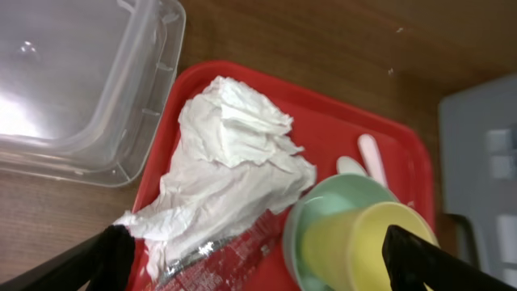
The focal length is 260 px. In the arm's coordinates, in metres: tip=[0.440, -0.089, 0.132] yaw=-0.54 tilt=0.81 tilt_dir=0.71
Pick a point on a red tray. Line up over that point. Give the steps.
Red tray: at (331, 122)
Going straight down, the gripper lands at: (207, 232)
Error right in the image ~ 0.132 m
Error up in the image ~ 0.118 m
Image right, in the arm's axes = (cos(yaw), sin(yaw)) = (cos(-0.54), sin(-0.54)) = (0.858, -0.514)
Image up, in the arm's axes = (-sin(yaw), cos(yaw)) = (0.514, 0.858)
Move = error right * image right + error up * image up = 0.132 * (0.858, -0.514) + 0.118 * (0.514, 0.858) = (0.174, 0.033) m
New position = tip + move = (0.440, -0.089) + (0.174, 0.033) = (0.614, -0.056) m
Distance to move = sqrt(0.174**2 + 0.033**2) = 0.177 m
Already lined up (within 0.02 m)? 0.177 >= 0.02, so no
